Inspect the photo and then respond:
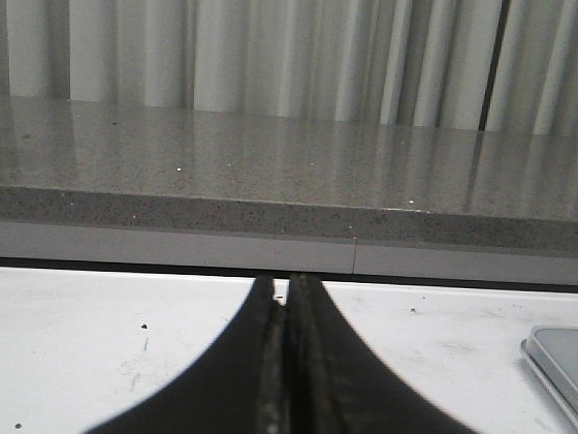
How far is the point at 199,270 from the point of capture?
1.994 feet

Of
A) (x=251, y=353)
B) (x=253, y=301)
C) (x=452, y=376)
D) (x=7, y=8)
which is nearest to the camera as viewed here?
(x=251, y=353)

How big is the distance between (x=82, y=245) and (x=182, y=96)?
2.152ft

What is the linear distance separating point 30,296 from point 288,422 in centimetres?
52.1

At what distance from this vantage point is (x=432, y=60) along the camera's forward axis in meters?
1.142

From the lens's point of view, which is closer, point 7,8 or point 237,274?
point 237,274

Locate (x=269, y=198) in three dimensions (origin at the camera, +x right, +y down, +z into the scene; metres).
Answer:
(-0.022, -0.021, 0.585)

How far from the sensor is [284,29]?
109.8 centimetres

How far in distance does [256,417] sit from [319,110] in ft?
3.840

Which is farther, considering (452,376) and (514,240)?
(514,240)

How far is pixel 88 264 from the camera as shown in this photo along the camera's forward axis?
60.1 cm

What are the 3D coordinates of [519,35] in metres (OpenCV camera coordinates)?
(0.520, -0.408, 1.131)

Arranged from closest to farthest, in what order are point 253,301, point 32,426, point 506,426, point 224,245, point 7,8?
point 253,301, point 32,426, point 506,426, point 224,245, point 7,8

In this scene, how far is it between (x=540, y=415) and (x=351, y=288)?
0.769 feet

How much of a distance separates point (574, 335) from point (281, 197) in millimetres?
323

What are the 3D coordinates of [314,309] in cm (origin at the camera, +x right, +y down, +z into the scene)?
(0.5, 1.9, 10.4)

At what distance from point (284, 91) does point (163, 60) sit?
275 mm

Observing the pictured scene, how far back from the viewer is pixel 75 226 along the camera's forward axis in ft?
1.907

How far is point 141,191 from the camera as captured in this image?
1.884ft

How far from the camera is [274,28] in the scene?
3.659 feet

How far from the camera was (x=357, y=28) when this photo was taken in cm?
110.2

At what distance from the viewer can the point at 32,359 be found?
434 mm

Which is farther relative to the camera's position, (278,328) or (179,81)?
(179,81)
